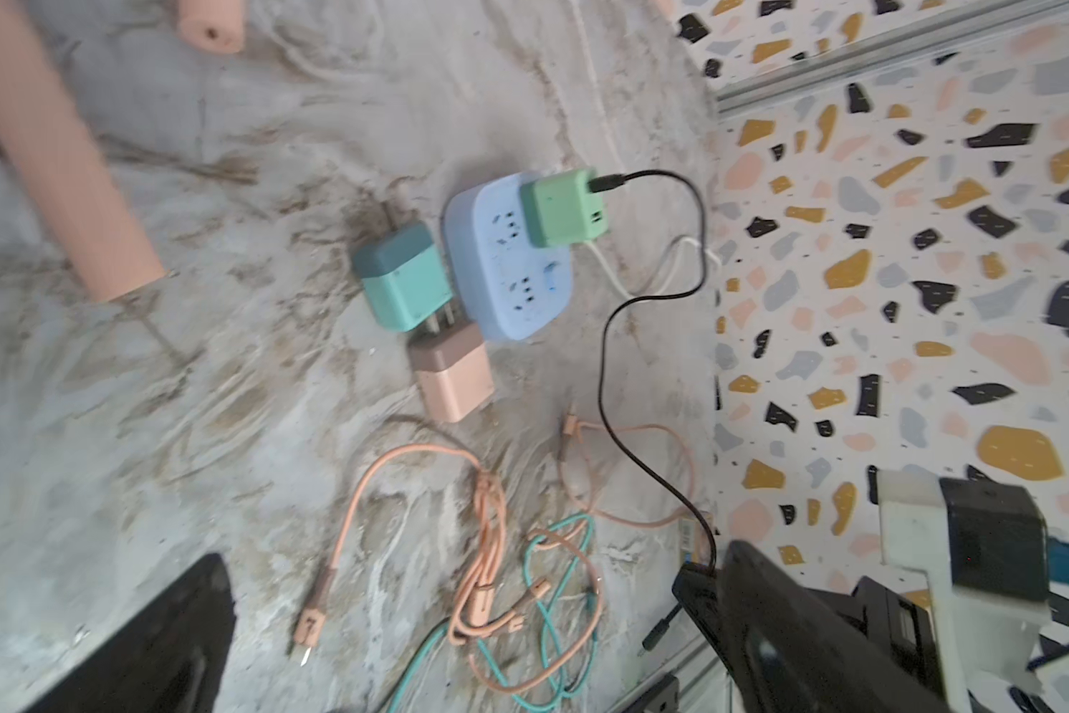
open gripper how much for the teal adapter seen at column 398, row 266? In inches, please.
Roughly 1.7 inches.
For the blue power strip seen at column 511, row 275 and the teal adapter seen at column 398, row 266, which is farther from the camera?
The blue power strip.
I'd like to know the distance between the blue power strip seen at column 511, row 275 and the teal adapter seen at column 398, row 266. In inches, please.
Roughly 3.5 inches.
